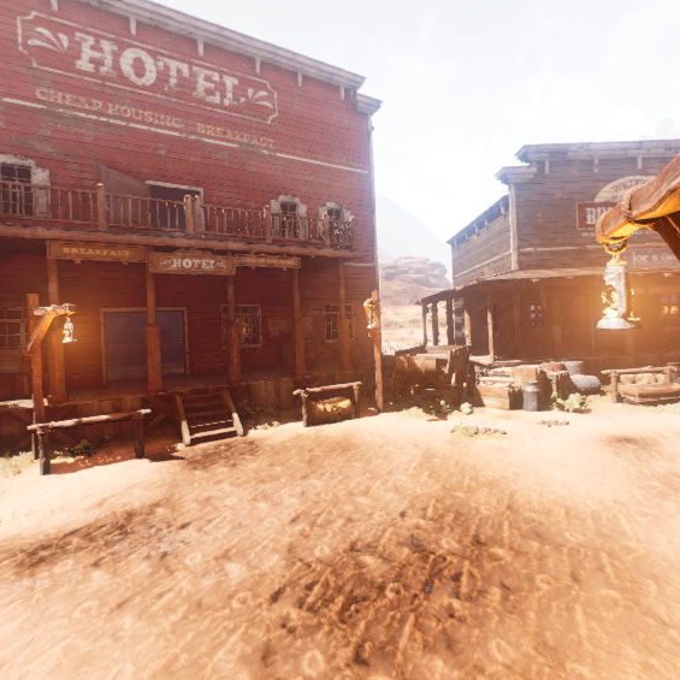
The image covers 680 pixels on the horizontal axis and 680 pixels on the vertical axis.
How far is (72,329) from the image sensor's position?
729cm

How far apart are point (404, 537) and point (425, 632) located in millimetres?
1375

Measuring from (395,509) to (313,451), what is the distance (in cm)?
284

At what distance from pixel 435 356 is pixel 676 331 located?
1142cm

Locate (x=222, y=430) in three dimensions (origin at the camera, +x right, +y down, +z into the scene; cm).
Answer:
(-274, 208, 914)

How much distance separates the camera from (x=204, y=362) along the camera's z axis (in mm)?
13141

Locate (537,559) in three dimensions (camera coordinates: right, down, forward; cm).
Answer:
(201, 222, 397)

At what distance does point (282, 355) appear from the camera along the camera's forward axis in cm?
1398

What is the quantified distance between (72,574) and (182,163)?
39.9 ft

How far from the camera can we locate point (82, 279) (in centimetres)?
1143

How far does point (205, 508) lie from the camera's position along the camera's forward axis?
554 centimetres

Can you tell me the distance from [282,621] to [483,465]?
14.3ft

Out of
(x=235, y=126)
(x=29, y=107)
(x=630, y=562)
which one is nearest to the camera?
(x=630, y=562)

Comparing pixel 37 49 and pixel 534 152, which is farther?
pixel 534 152

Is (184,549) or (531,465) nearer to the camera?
(184,549)

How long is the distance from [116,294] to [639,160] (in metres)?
19.3

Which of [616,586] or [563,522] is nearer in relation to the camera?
[616,586]

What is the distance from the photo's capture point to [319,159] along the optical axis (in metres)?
15.2

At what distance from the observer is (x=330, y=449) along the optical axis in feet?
25.7

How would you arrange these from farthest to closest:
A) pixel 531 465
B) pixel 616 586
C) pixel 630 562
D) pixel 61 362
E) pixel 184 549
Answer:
1. pixel 61 362
2. pixel 531 465
3. pixel 184 549
4. pixel 630 562
5. pixel 616 586

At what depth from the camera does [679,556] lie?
12.7 feet

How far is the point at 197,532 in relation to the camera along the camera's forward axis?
4867mm

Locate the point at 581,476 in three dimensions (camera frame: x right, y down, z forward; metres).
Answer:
(3.73, 2.08, 5.93)
